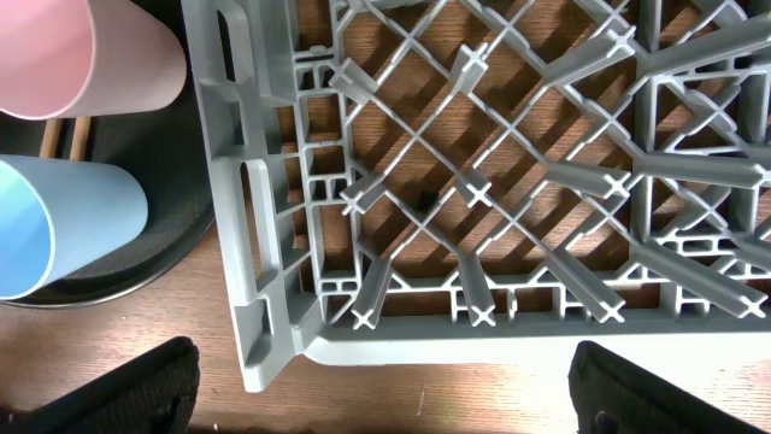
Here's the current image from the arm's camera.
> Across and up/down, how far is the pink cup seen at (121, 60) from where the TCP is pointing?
left by 12.7 cm, then up by 6.1 cm
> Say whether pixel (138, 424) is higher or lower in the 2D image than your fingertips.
lower
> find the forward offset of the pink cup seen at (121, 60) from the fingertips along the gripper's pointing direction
around 12.9 cm
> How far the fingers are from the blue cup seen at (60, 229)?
around 19.6 cm
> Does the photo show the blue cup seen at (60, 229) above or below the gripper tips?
above
